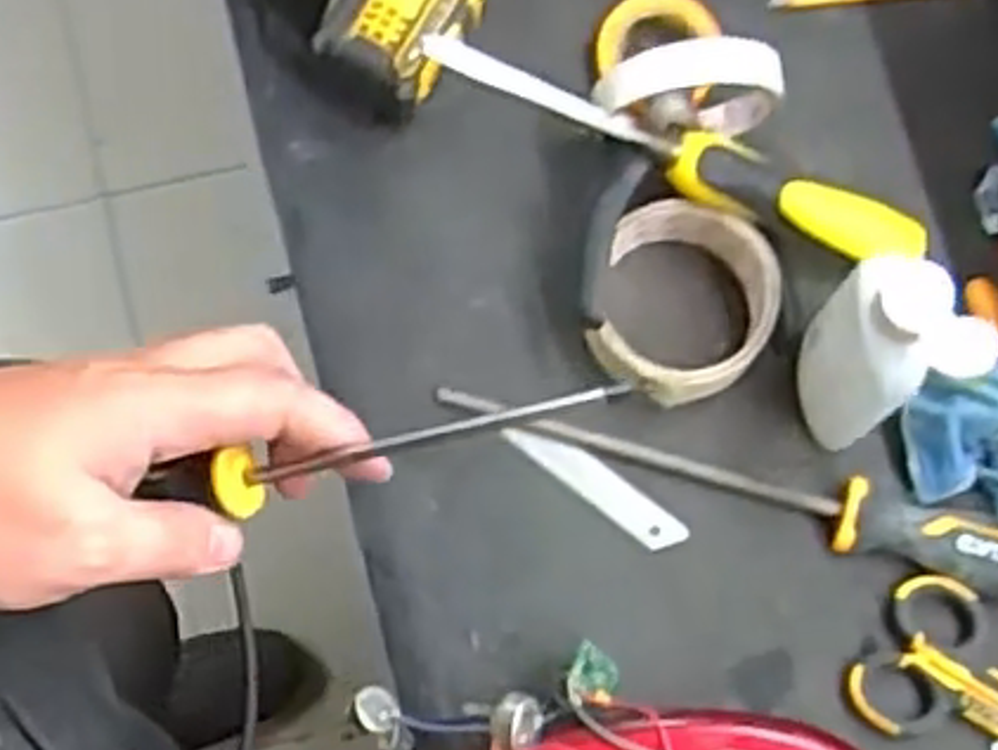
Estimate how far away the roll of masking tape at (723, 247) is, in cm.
64.3
